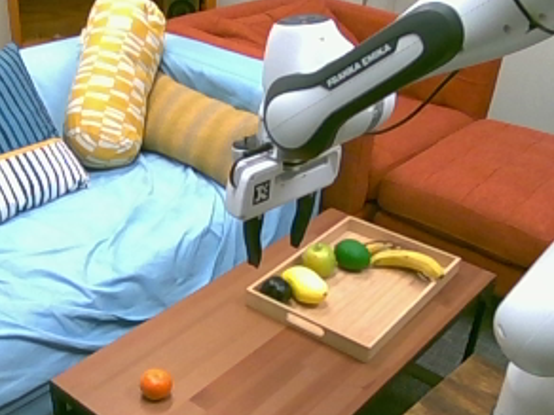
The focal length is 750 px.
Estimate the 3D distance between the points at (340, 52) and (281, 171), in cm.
18.5
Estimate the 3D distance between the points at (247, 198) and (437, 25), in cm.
35.2
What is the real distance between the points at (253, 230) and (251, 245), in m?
0.032
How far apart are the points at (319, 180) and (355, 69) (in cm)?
31.8
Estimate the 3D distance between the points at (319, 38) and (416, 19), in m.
0.196
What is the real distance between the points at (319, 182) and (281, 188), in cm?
8.2
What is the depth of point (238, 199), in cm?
100.9
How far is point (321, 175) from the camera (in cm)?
109.6
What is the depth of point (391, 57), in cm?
76.4
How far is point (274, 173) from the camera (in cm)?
102.3
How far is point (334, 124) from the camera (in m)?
0.833
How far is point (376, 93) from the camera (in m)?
0.789
